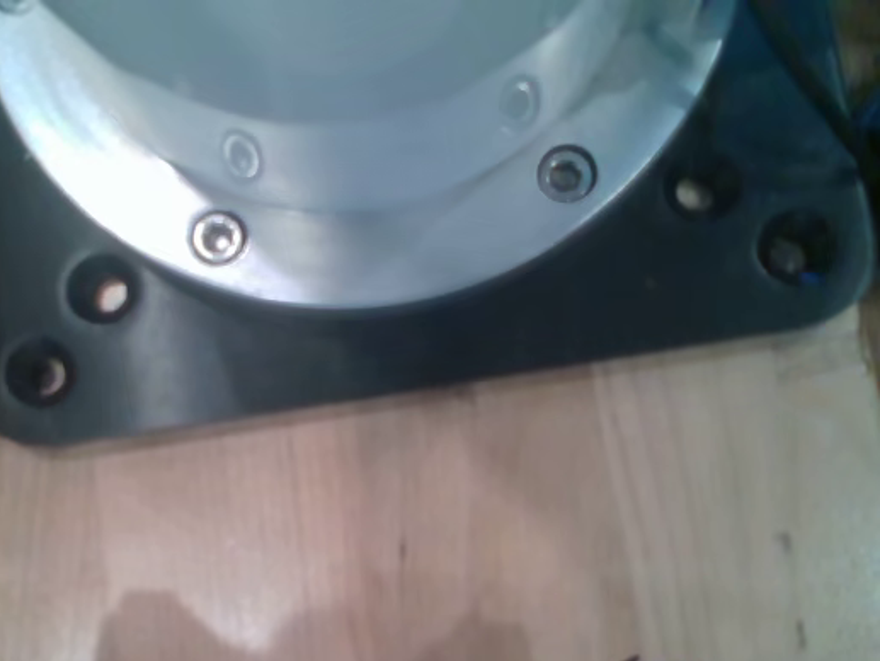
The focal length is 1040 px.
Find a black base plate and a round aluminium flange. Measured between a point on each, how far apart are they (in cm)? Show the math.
Black base plate: pixel (651, 280), depth ~ 16.1 cm
Round aluminium flange: pixel (375, 137), depth ~ 10.7 cm
Difference across the image ~ 4.5 cm
Depth difference = 16.1 - 10.7 = 5.4 cm
Distance = sqrt(difference across the image**2 + depth difference**2) = sqrt(4.5**2 + 5.4**2) = 7.0 cm
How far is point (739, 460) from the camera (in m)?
0.165
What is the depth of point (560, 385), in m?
0.169
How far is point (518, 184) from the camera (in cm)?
13.2
